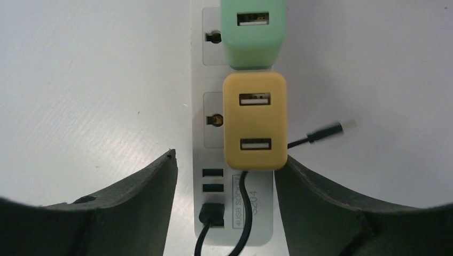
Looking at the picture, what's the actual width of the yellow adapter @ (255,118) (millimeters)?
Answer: In reality, the yellow adapter @ (255,118) is 25 mm wide.
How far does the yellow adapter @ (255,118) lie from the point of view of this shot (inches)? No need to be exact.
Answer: The distance from the camera to the yellow adapter @ (255,118) is 4 in.
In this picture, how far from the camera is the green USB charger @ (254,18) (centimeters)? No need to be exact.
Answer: The green USB charger @ (254,18) has a depth from the camera of 9 cm.
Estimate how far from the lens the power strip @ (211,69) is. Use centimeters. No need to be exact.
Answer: Along the camera's viewing axis, the power strip @ (211,69) is 13 cm out.
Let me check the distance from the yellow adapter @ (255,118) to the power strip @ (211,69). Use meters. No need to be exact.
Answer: A string stretched from the yellow adapter @ (255,118) to the power strip @ (211,69) would measure 0.06 m.
